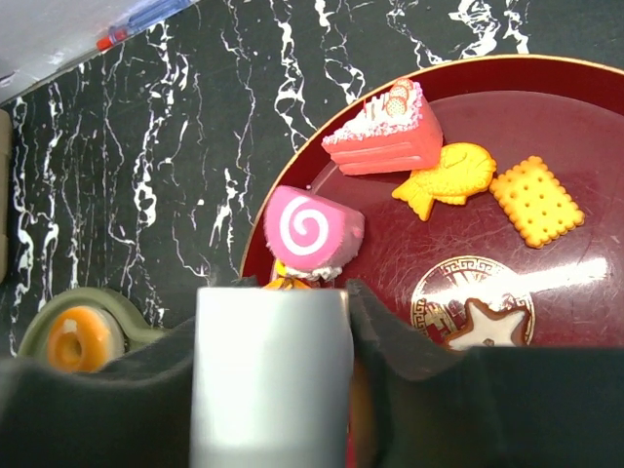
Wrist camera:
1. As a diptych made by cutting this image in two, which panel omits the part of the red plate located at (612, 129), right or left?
left
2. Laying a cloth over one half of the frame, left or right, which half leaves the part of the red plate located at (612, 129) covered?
right
